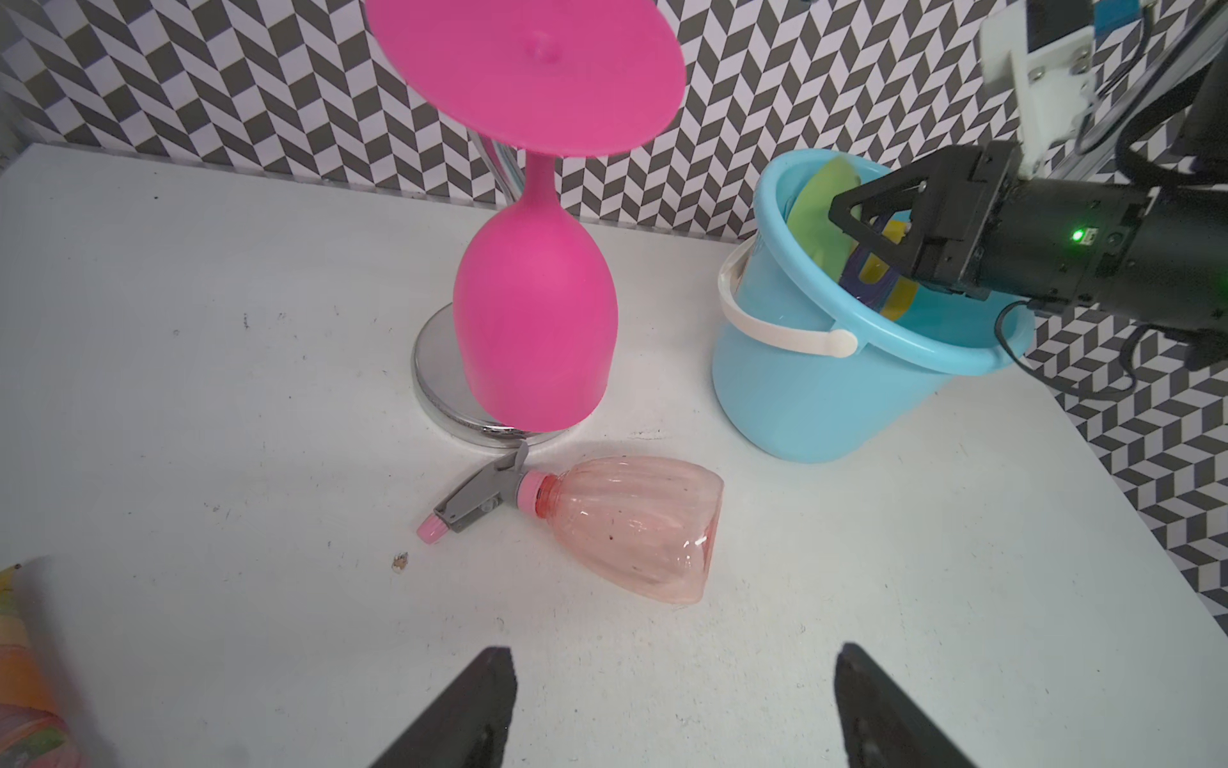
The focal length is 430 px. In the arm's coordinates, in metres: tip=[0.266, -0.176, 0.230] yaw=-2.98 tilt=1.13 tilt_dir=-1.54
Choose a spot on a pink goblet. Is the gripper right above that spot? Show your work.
Pink goblet: pixel (532, 318)
Spot straight below the gripper: (544, 710)
Gap right in the image ≈ -0.039 m
Gap up in the image ≈ 0.118 m
Image right, in the arm's axes = (cos(yaw), sin(yaw)) = (cos(-2.98), sin(-2.98)) = (-0.987, -0.161)
Image up, in the arm's axes = (-sin(yaw), cos(yaw)) = (0.161, -0.987)
Move = gap right × image right + gap up × image up = -0.039 × (-0.987, -0.161) + 0.118 × (0.161, -0.987) = (0.057, -0.110) m
New position = tip + move = (0.266, -0.176) + (0.057, -0.110) = (0.323, -0.286) m
Distance to move = √(0.057² + (-0.110)²) = 0.124 m
Lined up (within 0.02 m)? 0.124 ≥ 0.02, so no
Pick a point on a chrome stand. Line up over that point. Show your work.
Chrome stand: pixel (439, 392)
Spot straight below the gripper: (544, 710)
Gap right in the image ≈ -0.109 m
Gap up in the image ≈ 0.194 m
Image right, in the arm's axes = (cos(yaw), sin(yaw)) = (cos(-2.98), sin(-2.98)) = (-0.987, -0.161)
Image up, in the arm's axes = (-sin(yaw), cos(yaw)) = (0.161, -0.987)
Move = gap right × image right + gap up × image up = -0.109 × (-0.987, -0.161) + 0.194 × (0.161, -0.987) = (0.139, -0.174) m
New position = tip + move = (0.266, -0.176) + (0.139, -0.174) = (0.405, -0.350) m
Distance to move = √(0.139² + (-0.174)²) = 0.223 m
Lined up to begin with (within 0.02 m)? 0.223 ≥ 0.02, so no
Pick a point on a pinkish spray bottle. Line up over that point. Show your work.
Pinkish spray bottle: pixel (631, 532)
Spot straight below the gripper: (544, 710)
Gap right in the image ≈ 0.037 m
Gap up in the image ≈ 0.084 m
Image right, in the arm's axes = (cos(yaw), sin(yaw)) = (cos(-2.98), sin(-2.98)) = (-0.987, -0.161)
Image up, in the arm's axes = (-sin(yaw), cos(yaw)) = (0.161, -0.987)
Move = gap right × image right + gap up × image up = 0.037 × (-0.987, -0.161) + 0.084 × (0.161, -0.987) = (-0.023, -0.089) m
New position = tip + move = (0.266, -0.176) + (-0.023, -0.089) = (0.243, -0.265) m
Distance to move = √((-0.023)² + (-0.089)²) = 0.092 m
Lined up to begin with (within 0.02 m)? 0.092 ≥ 0.02, so no
